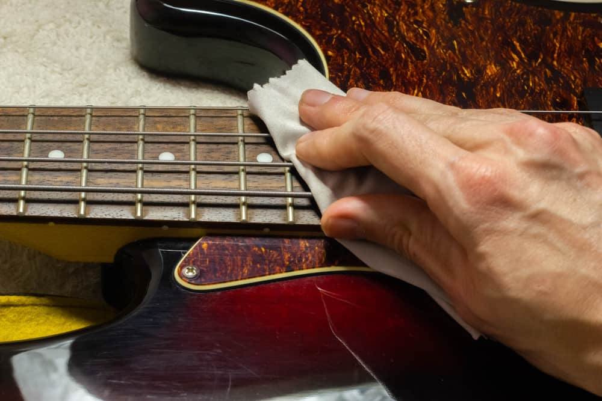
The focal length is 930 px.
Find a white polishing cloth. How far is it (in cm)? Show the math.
Position in the image: (335, 183)
Edge pixels: (269, 82), (474, 336)
Size in pixels = √((474 − 269)² + (336 − 82)²) = 326 px
True size ≈ 17.1 cm
Depth = focal length × true size / size in pixels = 930 × 17.1 / 326 = 48.8 cm
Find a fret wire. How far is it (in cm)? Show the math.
Position in the image: (140, 166)
Edge pixels: (139, 218), (142, 106)
Size in pixels = √((142 − 139)² + (218 − 106)²) = 112 px
True size ≈ 6.0 cm
Depth = focal length × true size / size in pixels = 930 × 6.0 / 112 = 49.8 cm
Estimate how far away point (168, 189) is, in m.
0.484
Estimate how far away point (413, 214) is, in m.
0.450
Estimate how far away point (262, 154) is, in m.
0.516
